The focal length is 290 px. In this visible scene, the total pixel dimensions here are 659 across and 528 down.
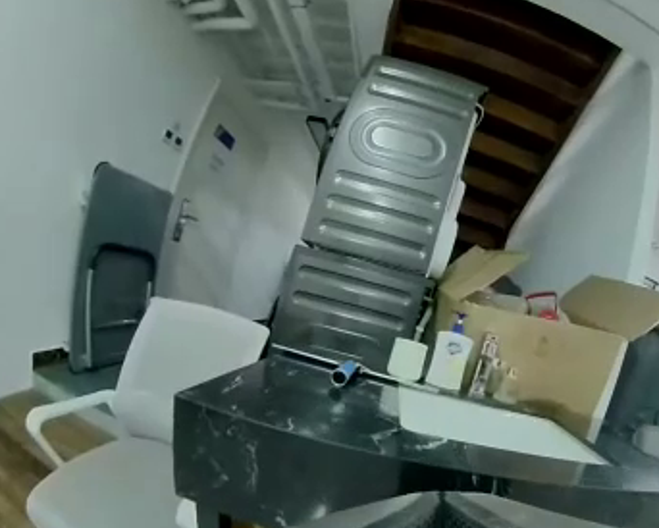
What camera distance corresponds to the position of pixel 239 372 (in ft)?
1.636

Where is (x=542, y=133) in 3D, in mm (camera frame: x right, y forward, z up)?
(1345, 1681, 1011)

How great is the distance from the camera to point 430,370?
2.216ft

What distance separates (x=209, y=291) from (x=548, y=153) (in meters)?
3.294

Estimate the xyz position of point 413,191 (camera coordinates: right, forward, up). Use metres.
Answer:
(0.297, 1.096, 0.280)

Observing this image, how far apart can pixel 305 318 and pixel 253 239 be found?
263.5 cm

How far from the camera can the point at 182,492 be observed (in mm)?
338

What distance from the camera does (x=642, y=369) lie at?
0.765 metres

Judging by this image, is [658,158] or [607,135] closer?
[658,158]

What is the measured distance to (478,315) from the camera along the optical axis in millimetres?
728

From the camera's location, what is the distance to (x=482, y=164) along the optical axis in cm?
211.4

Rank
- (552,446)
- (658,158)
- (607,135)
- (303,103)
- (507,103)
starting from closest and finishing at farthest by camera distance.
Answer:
1. (552,446)
2. (658,158)
3. (607,135)
4. (507,103)
5. (303,103)

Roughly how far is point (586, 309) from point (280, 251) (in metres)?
3.118

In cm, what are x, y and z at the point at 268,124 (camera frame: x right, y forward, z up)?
(-73.3, 350.6, 158.0)

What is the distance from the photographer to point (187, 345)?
0.911 metres

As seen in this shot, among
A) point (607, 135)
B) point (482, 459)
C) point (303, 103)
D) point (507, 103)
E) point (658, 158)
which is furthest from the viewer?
point (303, 103)

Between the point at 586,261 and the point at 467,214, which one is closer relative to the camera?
the point at 586,261

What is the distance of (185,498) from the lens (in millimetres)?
336

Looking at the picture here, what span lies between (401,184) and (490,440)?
37.53 inches

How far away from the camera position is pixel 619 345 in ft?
1.880

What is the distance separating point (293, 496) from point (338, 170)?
1.067 meters

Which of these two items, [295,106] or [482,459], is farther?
[295,106]

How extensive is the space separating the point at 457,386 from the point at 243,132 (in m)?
3.203
